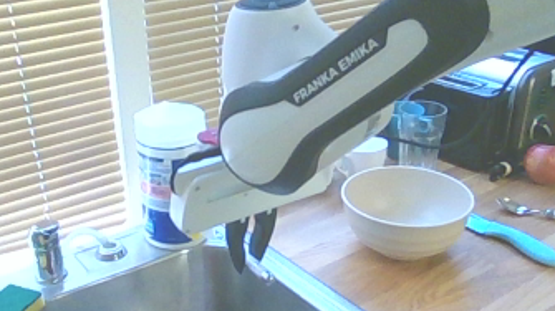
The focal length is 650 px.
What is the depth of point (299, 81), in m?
0.492
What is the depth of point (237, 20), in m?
0.619
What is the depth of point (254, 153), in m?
0.533
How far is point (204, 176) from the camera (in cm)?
68.5
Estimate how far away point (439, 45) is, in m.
0.419
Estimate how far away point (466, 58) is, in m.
0.427
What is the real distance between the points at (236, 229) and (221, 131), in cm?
23.3
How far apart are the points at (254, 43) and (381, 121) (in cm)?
13.7
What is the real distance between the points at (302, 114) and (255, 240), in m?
0.329
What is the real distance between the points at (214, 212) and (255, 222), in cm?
8.8
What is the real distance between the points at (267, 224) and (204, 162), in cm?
13.7
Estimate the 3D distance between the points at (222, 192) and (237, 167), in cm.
15.9
